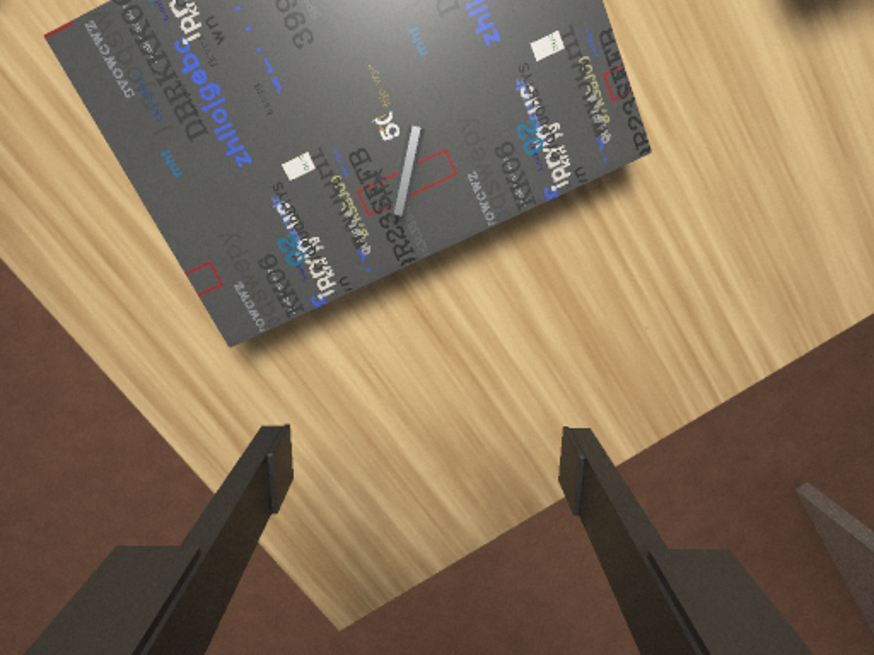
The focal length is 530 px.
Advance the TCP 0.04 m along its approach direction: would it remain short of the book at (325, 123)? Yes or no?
Yes.
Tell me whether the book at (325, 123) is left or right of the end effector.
Left, I think.
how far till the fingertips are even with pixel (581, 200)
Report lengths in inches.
Roughly 4.7 in ahead of the tips.
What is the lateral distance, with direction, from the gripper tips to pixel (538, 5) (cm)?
Looks like 4.6 cm to the right.
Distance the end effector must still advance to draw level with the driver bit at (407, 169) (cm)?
Close to 8.4 cm.
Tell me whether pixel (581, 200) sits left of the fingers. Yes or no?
No.
